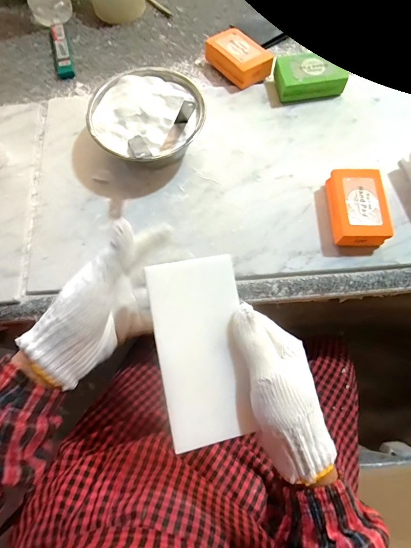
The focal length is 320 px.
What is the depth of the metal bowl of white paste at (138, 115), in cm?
43.4
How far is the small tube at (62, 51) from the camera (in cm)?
51.7
